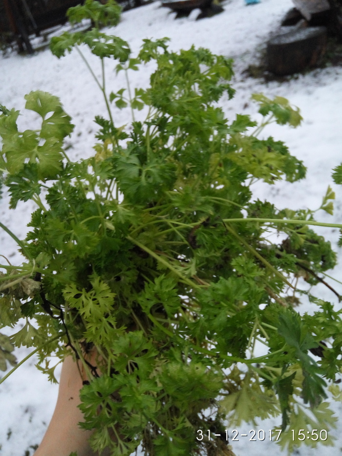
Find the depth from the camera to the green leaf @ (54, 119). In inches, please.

14.9 inches.

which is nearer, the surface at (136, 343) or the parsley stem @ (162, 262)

The surface at (136, 343).

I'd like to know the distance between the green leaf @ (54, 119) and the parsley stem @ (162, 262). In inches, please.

6.2 inches.

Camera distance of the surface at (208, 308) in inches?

14.4 inches.

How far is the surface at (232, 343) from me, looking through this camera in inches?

14.4 inches.

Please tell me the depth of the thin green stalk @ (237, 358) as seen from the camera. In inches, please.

13.4 inches.

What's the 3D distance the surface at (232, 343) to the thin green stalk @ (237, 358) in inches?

1.1 inches.

